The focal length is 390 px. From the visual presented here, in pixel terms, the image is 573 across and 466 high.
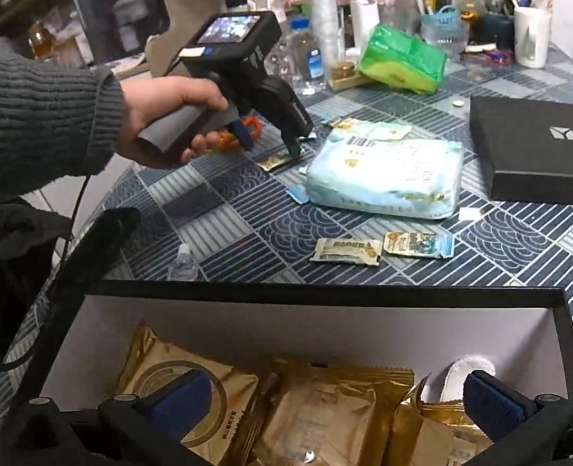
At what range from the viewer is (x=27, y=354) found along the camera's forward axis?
0.387 metres

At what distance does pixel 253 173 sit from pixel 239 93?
0.157 m

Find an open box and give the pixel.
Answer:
[324, 293]

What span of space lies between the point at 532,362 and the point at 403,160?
0.259 m

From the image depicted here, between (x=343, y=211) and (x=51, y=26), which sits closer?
(x=343, y=211)

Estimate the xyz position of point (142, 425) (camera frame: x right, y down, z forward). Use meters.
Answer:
(-0.032, 0.040, 0.074)

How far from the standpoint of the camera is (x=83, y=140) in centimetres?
26.6

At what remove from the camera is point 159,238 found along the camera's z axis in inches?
18.71

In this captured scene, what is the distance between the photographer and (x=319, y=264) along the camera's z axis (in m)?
0.378

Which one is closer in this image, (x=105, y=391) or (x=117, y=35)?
(x=105, y=391)

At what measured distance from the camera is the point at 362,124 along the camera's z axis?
1.772 feet

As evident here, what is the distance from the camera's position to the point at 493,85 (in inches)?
24.00

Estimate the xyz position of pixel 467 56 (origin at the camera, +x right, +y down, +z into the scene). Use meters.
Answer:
(0.371, -0.391, 0.727)

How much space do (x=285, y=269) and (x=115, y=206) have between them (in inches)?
13.01

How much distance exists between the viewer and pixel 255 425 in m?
0.214

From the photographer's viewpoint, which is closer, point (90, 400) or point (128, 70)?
point (90, 400)

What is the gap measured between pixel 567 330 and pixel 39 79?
0.353 m

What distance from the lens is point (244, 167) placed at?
547mm
